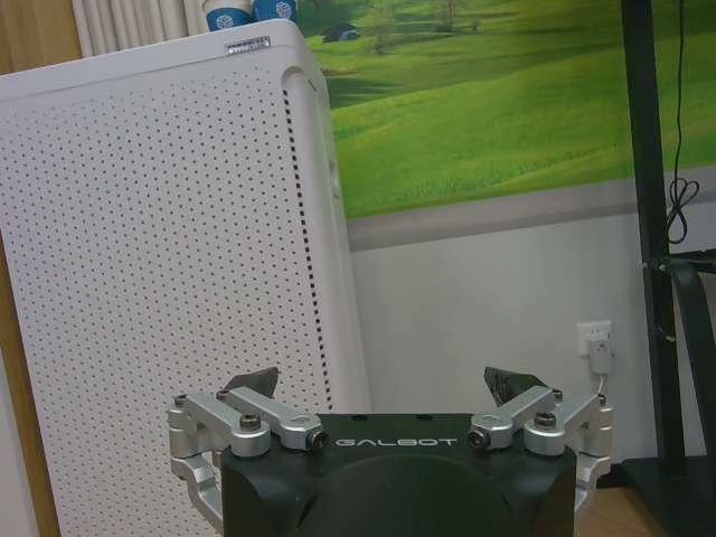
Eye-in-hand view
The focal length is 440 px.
Estimate how far from the lens point 640,445 is. I need it in m. Round it. Answer in JSON.
Answer: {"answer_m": 1.11}
Range to point 462,386? I need it in m. Round it. Answer in JSON.
Answer: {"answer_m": 1.15}
what's the real distance point 640,445 to point 322,64
I need it in m. Round it. Answer in JSON.
Answer: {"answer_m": 1.25}
What's the camera's distance to point 322,64? I need it in m. Round it. Answer in JSON.
Answer: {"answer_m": 1.09}
camera to point 175,267 longer than camera to point 345,154? Answer in JSON.
Answer: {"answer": false}
Need depth of point 526,209 from the camera. I need it in m. Round it. Answer in JSON.
Answer: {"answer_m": 1.08}
